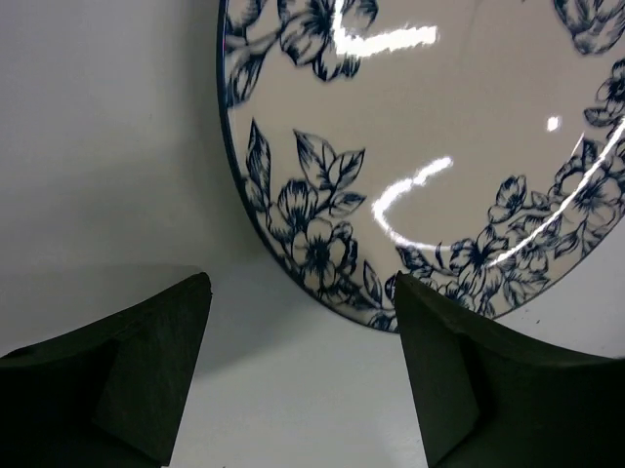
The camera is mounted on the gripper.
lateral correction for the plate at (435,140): right
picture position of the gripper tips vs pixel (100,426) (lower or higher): higher
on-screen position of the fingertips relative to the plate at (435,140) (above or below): below
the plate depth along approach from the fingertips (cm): 5.0
